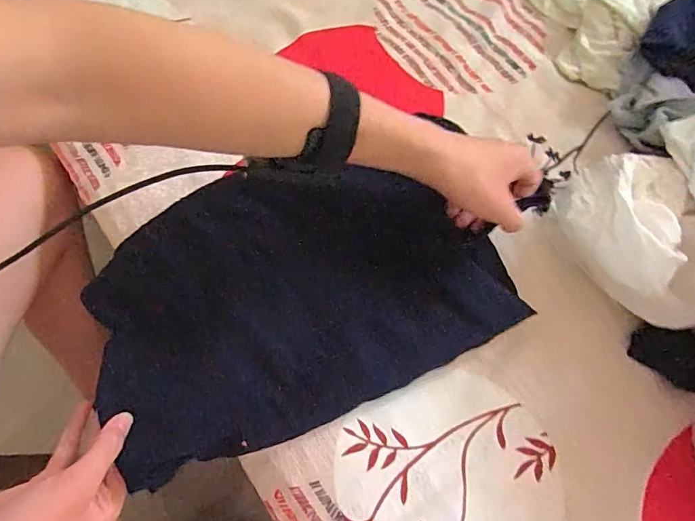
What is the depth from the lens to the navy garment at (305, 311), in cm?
41.9
